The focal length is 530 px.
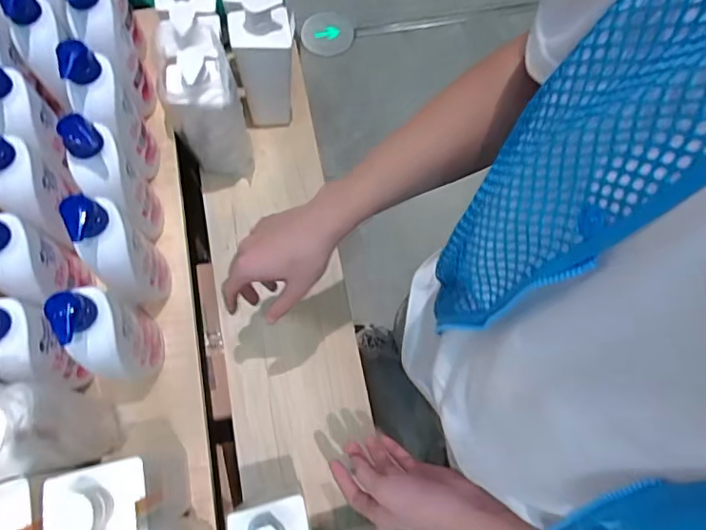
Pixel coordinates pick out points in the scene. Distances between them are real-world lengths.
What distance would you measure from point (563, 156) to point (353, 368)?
0.57m

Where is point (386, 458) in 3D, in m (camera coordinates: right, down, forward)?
(0.036, 0.213, 0.593)

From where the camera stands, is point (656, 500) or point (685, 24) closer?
point (685, 24)

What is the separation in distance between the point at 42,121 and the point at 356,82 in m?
1.33

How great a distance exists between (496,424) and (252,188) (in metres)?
0.61

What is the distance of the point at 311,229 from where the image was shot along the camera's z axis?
1.700 feet

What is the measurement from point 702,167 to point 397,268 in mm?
1376

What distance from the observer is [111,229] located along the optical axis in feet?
1.70

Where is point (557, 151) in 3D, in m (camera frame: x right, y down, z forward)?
(0.102, -0.057, 0.277)

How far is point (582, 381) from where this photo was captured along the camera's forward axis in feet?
1.00

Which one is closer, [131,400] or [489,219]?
[489,219]

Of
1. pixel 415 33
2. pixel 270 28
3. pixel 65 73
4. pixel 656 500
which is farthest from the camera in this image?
pixel 415 33

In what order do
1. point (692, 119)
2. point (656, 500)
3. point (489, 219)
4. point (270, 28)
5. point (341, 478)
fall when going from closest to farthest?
point (692, 119) → point (656, 500) → point (489, 219) → point (341, 478) → point (270, 28)

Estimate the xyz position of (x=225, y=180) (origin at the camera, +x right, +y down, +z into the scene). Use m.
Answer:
(-0.211, -0.139, 0.865)

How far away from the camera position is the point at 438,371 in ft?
1.53

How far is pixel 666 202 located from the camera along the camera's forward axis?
23.7 centimetres

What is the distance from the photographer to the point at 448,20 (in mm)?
1879

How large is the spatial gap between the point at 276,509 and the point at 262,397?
241 mm

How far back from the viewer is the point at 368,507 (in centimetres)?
55.0

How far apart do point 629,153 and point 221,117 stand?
0.56 meters

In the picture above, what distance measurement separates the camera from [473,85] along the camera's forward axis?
470mm

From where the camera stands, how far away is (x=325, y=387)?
79.4cm

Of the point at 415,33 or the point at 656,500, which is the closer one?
the point at 656,500
